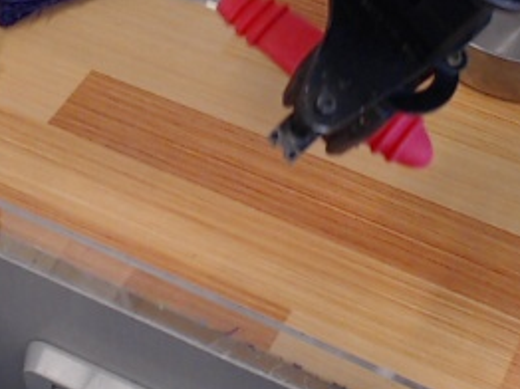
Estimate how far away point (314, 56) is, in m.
0.33
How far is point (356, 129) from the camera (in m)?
0.34
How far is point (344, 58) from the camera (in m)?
0.31
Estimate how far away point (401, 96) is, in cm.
33.5
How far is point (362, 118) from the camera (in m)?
0.33
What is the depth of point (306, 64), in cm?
33.6
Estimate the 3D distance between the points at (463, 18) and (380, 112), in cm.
4.2
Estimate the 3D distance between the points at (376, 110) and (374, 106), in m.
0.001
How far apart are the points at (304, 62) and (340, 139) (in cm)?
2.9
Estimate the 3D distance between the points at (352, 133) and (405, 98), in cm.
1.9
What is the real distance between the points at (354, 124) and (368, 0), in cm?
3.7
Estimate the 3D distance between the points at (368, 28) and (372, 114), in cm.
2.5
